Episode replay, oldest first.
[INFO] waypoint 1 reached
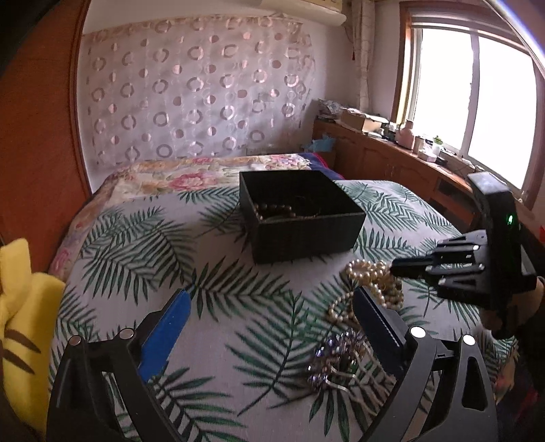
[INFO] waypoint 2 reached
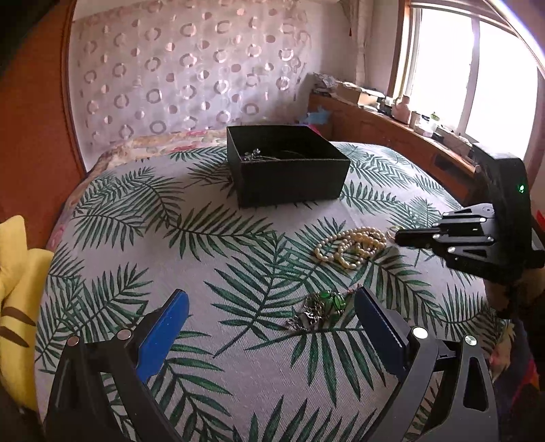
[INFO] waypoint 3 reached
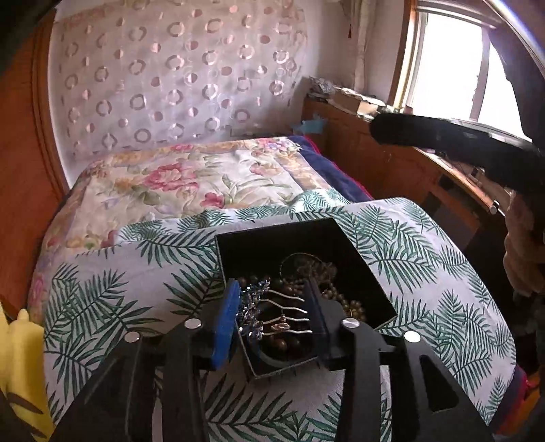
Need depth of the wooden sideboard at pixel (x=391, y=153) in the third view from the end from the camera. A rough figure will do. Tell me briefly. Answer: It's roughly 1.30 meters from the lens.
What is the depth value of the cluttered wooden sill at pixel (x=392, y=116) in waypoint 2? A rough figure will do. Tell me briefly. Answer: Roughly 1.40 meters.
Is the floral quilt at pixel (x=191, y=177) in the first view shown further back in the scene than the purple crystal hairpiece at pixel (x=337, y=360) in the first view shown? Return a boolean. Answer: true
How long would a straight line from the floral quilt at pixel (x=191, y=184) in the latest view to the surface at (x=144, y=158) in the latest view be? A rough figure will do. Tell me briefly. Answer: Looks like 0.45 meters.
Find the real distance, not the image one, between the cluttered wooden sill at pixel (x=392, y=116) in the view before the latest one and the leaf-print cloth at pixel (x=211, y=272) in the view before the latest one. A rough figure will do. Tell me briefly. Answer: Estimated: 1.95 meters.
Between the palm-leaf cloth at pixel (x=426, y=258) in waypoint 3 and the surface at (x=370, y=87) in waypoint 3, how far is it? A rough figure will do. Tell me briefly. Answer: approx 2.04 meters
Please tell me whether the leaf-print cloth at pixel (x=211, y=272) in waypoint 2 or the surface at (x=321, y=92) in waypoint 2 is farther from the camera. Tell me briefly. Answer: The more distant is the surface at (x=321, y=92) in waypoint 2.
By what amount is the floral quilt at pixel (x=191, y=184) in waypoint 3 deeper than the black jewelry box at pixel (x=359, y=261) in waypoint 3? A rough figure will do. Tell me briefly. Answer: It's 0.65 meters farther away.
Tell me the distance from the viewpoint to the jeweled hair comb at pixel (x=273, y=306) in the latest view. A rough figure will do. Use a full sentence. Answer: The camera is 0.18 meters from the jeweled hair comb at pixel (x=273, y=306) in the latest view.
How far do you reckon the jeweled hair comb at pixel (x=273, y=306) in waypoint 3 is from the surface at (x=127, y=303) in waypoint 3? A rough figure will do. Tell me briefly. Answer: About 0.16 meters.
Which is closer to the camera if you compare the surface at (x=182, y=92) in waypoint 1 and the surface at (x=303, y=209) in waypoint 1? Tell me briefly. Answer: The surface at (x=303, y=209) in waypoint 1 is closer.
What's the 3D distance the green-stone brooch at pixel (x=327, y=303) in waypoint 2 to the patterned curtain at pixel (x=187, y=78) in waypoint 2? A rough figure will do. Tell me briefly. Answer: Roughly 2.07 meters.
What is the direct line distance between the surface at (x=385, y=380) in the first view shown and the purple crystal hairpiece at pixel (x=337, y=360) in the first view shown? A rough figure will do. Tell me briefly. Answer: 0.05 meters or so.
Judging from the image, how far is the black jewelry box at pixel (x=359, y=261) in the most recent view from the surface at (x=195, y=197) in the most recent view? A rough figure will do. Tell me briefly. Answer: It comes to 0.70 meters.
